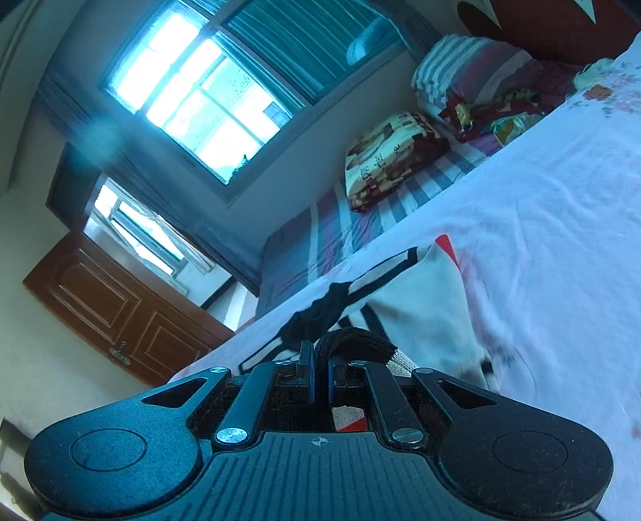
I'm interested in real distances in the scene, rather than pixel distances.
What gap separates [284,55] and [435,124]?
1095mm

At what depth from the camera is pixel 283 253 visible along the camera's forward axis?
1695 millimetres

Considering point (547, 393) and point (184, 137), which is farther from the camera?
point (184, 137)

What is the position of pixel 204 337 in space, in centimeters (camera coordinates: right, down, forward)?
(-103.9, 54.3, 251.0)

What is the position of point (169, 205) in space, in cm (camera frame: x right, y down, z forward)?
(-98.7, -46.9, 173.9)

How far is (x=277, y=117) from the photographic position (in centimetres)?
179.9

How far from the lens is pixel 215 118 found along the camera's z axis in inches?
69.50

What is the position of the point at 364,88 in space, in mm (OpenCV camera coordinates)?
(264, -1107, 1486)

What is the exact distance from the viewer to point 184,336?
7.736 ft

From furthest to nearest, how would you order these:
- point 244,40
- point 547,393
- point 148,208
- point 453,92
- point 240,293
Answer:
point 240,293
point 148,208
point 244,40
point 453,92
point 547,393

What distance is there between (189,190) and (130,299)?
1.071 m

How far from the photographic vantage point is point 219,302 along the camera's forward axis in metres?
3.850

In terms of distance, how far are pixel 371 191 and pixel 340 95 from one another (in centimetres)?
80.0

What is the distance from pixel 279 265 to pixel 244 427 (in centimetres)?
158.7

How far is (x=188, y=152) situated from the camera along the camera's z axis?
5.796 ft

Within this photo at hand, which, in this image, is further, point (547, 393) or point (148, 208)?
point (148, 208)

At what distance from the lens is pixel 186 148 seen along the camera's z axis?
176.2cm

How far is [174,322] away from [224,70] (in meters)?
2.037

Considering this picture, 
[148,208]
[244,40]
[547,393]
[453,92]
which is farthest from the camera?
[148,208]

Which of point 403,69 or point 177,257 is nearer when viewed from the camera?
point 403,69

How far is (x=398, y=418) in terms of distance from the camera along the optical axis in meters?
0.061

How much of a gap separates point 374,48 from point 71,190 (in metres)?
2.541

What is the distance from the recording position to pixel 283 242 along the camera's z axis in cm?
179.6
